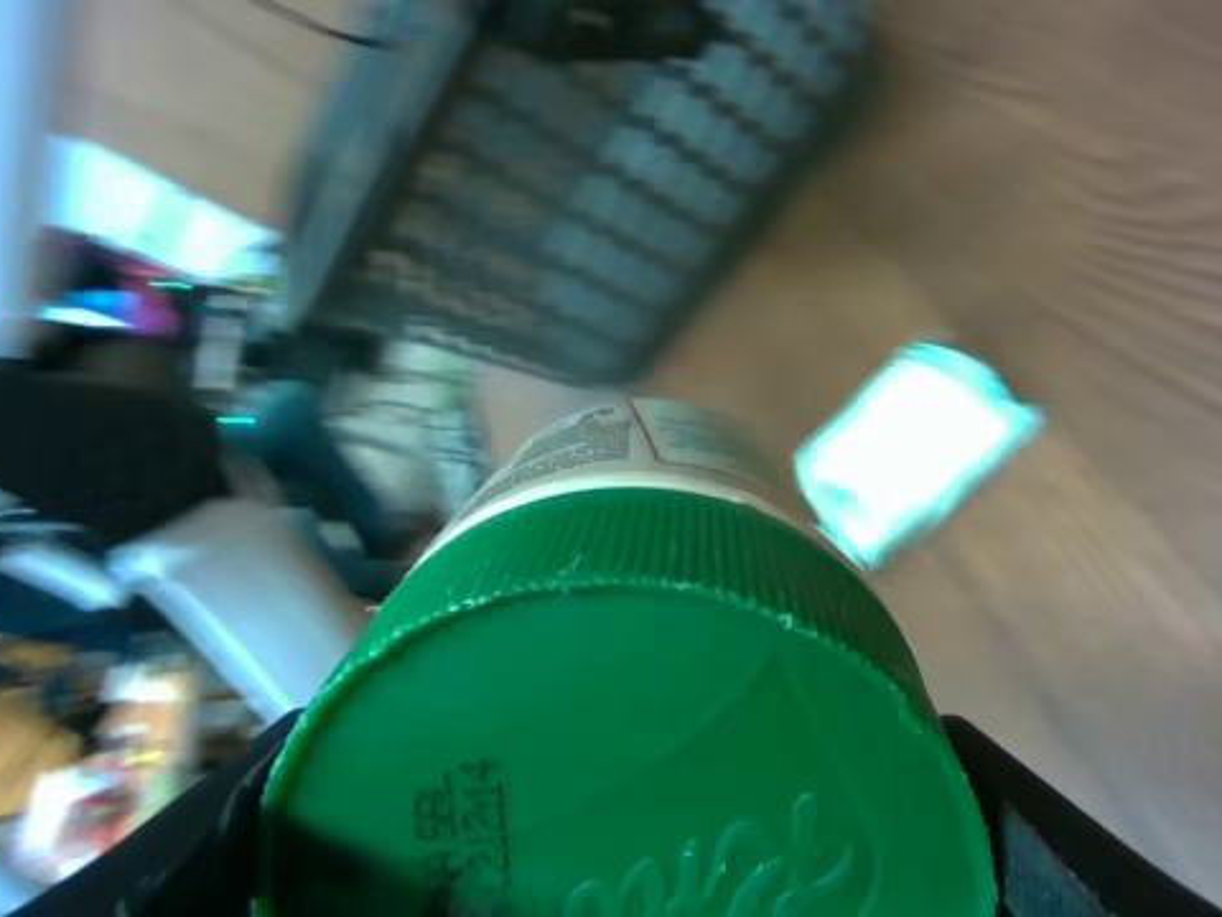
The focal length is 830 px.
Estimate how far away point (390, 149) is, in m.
0.462
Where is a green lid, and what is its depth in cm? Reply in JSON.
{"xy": [617, 734], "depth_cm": 6.8}
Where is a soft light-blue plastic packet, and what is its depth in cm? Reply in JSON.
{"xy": [935, 424], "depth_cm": 41.9}
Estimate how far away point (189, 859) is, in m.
0.061
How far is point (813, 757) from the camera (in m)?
0.068
